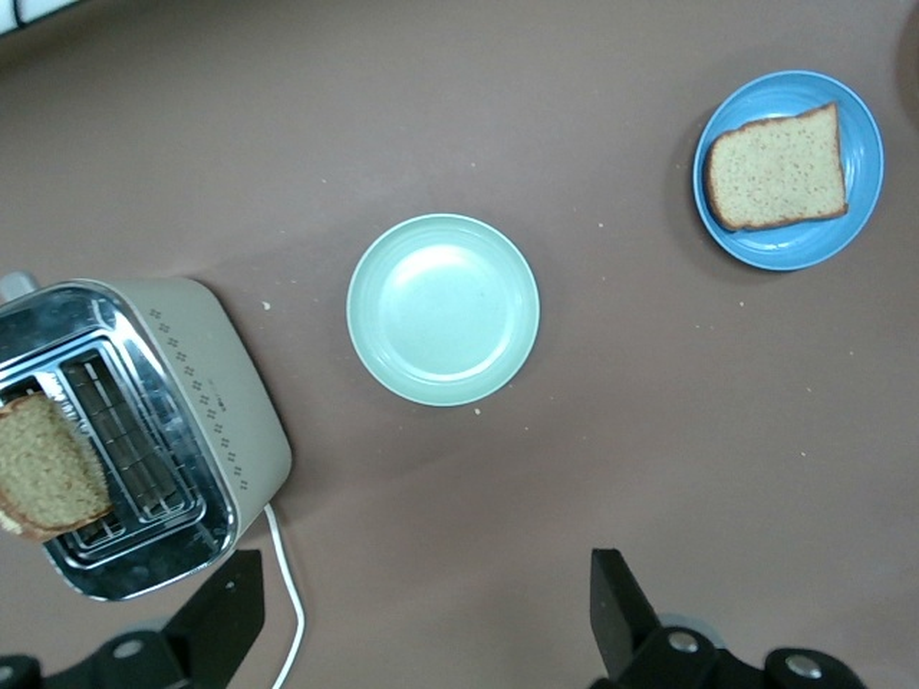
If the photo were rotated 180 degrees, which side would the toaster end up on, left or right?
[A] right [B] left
A
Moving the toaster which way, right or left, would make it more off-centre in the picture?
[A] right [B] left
B
